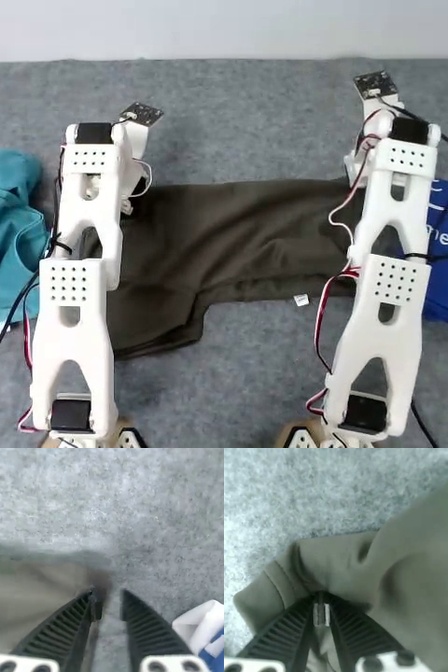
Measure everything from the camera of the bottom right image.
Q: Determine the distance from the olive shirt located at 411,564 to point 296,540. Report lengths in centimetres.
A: Roughly 6.0 cm in a straight line.
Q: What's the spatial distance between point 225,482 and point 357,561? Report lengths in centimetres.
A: Around 7.2 cm.
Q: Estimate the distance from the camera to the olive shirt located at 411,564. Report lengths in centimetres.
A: Approximately 10.7 cm.
